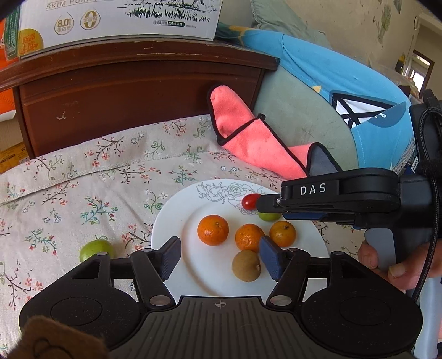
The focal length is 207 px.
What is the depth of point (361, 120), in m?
0.269
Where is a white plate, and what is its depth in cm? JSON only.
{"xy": [171, 221], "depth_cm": 22.2}
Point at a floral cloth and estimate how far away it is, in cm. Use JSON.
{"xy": [82, 171], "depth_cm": 25.1}
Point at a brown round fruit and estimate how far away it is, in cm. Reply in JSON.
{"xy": [246, 265], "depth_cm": 18.6}
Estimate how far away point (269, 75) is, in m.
0.402
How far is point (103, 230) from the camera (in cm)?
20.3
